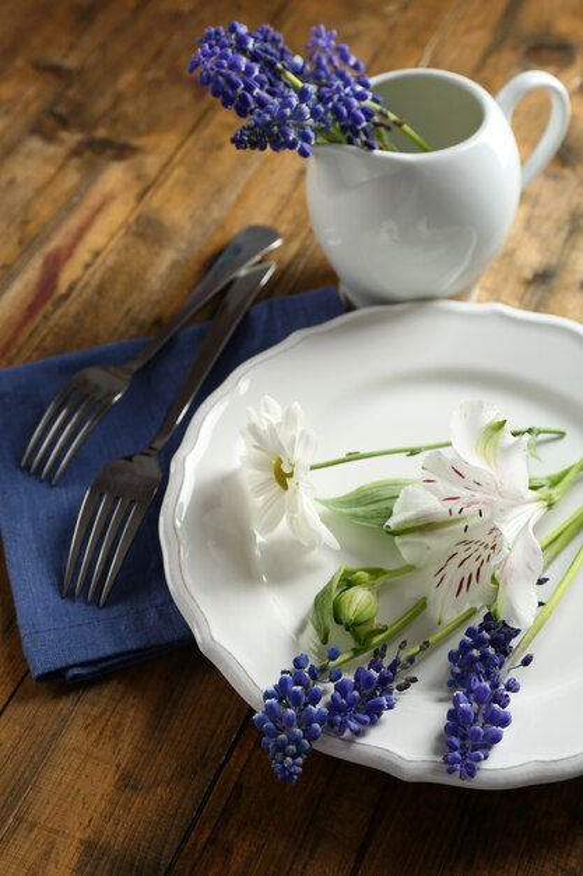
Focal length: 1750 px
Q: Wider than 94 millimeters? I mean the blue flower cluster located at [287, 88]. Format: JSON
A: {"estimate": false}
Q: Width of the white lily flower located at [474, 519] please. Answer in mm. Format: JSON
A: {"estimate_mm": 62}
Q: need width of the white ceramic pitcher
Answer in mm. Format: JSON
A: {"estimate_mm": 98}
Q: Give me the longest visible dimension of the green stem located at [417, 449]. Answer in mm. Format: JSON
A: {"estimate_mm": 111}
